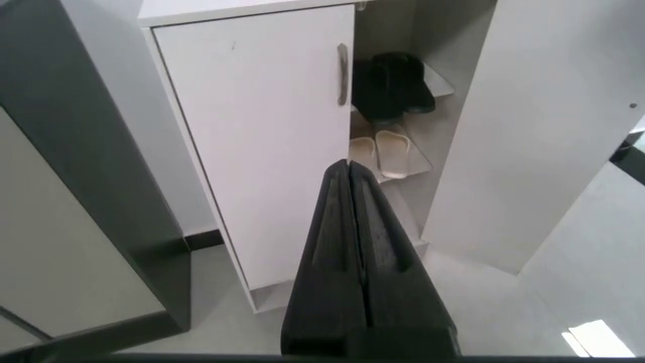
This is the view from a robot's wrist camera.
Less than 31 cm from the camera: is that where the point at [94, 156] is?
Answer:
No.
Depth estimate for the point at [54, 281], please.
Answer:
61.0 cm.
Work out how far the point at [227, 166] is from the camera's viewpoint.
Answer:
52.8 cm.
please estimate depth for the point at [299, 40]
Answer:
42.1 cm.
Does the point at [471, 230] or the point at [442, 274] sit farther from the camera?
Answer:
The point at [442, 274].
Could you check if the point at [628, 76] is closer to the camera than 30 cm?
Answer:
No.
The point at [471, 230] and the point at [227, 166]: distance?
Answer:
59.6 cm.
